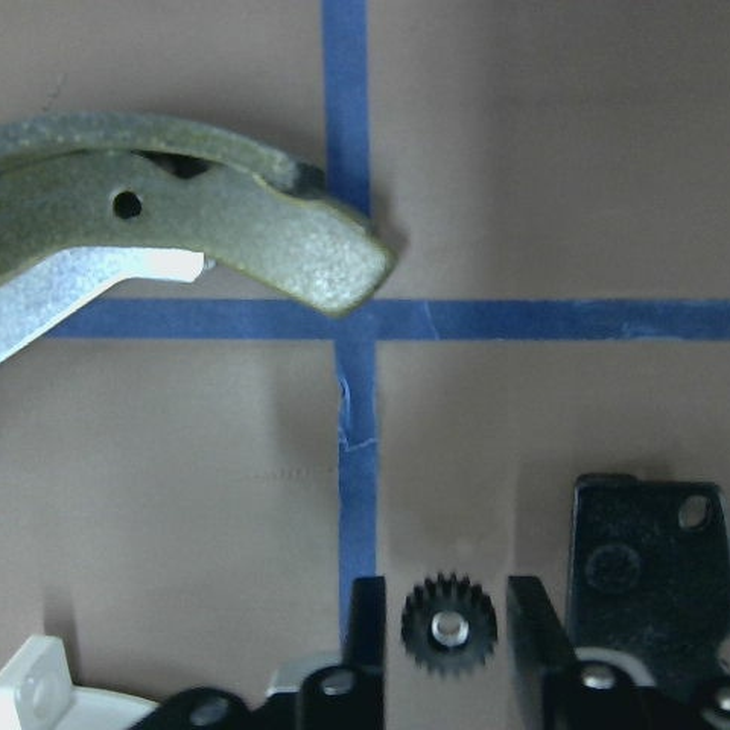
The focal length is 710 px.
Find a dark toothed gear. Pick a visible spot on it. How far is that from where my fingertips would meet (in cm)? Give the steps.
Where the fingertips would meet: at (445, 620), depth ~ 16.0 cm
Dark toothed gear: at (449, 634), depth ~ 15.9 cm
Ahead = object depth - fingertip depth = 15.9 - 16.0 = -0.1 cm
Right of the fingertips ~ 0.1 cm
Down from the fingertips ~ 0.3 cm
Total distance = sqrt(ahead**2 + right**2 + down**2) = sqrt((-0.1)**2 + 0.1**2 + 0.3**2) = 0.3 cm
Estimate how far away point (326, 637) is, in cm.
19.2
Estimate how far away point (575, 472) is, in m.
0.18
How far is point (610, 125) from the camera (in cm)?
15.9
